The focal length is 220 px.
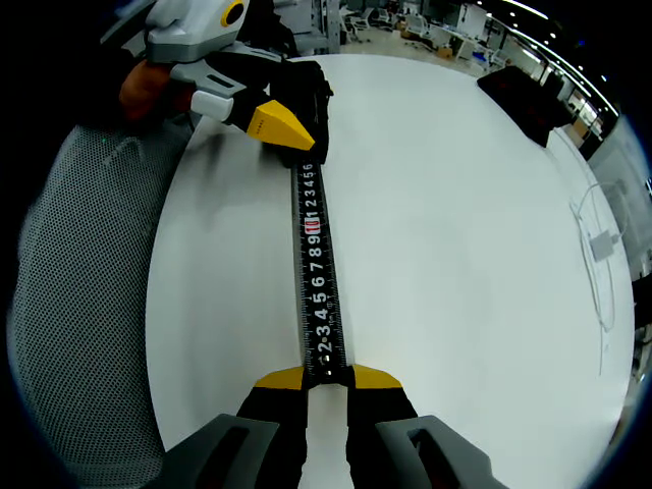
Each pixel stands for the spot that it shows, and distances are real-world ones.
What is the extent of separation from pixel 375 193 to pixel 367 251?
0.166 ft

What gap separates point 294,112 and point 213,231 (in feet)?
0.380

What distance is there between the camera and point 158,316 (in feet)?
0.442

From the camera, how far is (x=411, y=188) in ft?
0.535

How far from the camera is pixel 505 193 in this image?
6.34 inches

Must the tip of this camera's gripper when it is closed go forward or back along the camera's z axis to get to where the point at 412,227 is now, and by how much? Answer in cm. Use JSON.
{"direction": "forward", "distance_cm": 2.6}

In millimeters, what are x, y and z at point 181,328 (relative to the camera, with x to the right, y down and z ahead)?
(-111, 54, 132)

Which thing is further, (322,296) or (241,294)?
(241,294)

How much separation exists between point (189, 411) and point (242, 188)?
190 mm

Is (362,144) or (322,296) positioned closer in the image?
(322,296)

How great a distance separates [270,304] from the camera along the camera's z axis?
0.137 metres

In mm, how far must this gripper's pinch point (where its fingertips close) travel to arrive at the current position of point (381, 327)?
35

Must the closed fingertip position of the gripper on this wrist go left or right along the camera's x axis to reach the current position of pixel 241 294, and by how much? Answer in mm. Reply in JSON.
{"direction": "left", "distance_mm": 63}

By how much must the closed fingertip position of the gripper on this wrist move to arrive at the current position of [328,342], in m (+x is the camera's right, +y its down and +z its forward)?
(-0.003, -0.017, -0.017)

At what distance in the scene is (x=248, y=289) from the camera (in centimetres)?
14.1

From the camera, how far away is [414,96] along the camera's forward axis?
215mm

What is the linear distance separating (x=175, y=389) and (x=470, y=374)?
222 mm

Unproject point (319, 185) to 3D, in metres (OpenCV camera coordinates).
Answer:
(-0.006, -0.053, 0.153)

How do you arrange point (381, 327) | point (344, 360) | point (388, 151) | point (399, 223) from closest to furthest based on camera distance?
point (344, 360) < point (381, 327) < point (399, 223) < point (388, 151)

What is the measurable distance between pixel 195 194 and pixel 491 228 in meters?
0.275

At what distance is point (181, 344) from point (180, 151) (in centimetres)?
25.3

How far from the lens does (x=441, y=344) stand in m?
0.123

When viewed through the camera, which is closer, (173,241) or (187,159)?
(173,241)

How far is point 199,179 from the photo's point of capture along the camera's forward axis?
180 mm

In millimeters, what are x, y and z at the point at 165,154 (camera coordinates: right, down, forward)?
(-214, -138, 201)

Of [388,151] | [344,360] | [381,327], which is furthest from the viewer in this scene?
[388,151]

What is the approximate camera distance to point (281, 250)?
0.489 ft
